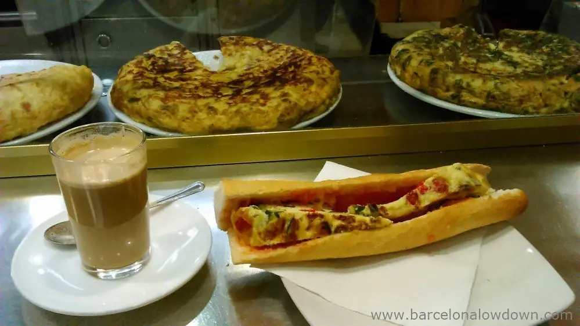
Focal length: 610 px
Along its longest axis, how long is the crusty bread roll located at (360, 238)? Roughly is fine. -> 0.22 meters.
What distance separates the crusty bread roll located at (360, 238) from the white paper napkin located at (393, 275)? Roughly is fine. -> 0.03 meters.
Give an estimate of the distance between the baguette sandwich located at (358, 214) and the white ceramic plate located at (489, 290). Roughly is fine. -> 0.10 meters.
What's the real length of the baguette sandwich located at (358, 214), longest dimension? Roughly is fine. -> 0.22 meters.
